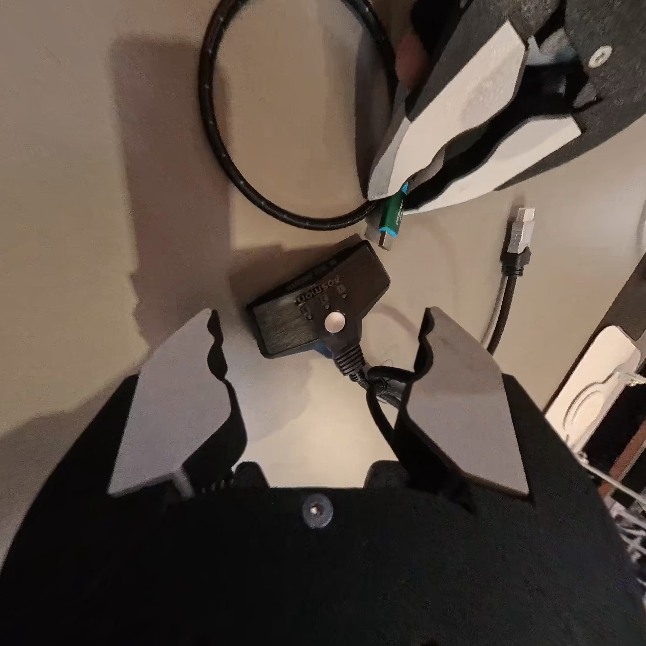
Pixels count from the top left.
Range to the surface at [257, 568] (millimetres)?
around 43 mm
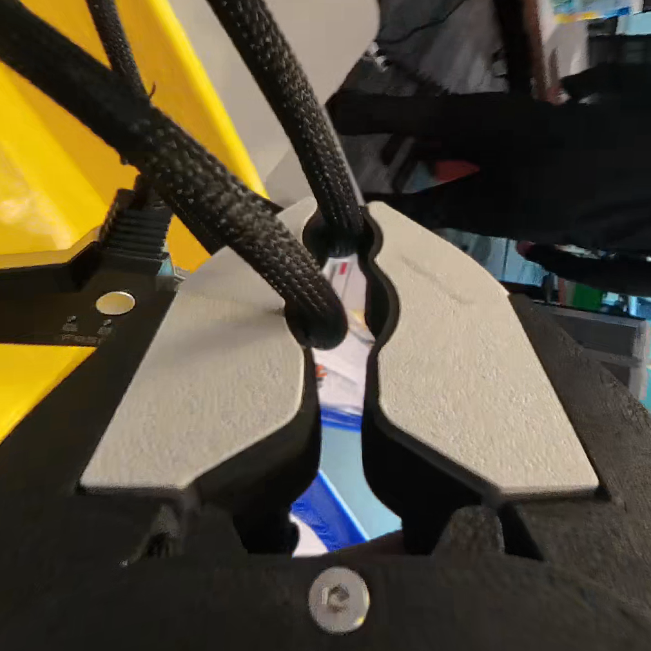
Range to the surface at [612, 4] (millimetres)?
around 1656 mm
